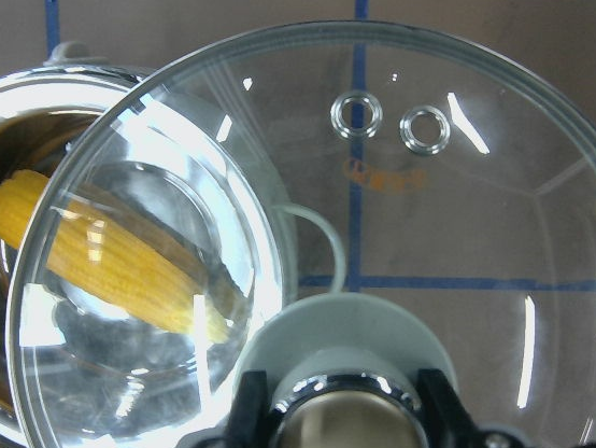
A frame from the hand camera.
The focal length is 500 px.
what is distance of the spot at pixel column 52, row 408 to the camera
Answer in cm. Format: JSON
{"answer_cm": 19.4}
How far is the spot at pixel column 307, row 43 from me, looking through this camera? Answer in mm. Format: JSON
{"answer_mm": 168}
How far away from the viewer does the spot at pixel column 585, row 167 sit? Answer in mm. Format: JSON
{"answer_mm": 171}
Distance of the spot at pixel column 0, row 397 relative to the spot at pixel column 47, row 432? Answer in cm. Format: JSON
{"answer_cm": 17.8}
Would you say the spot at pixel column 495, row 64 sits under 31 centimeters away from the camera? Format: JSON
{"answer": true}
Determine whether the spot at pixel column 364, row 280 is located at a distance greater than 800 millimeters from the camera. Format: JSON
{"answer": false}
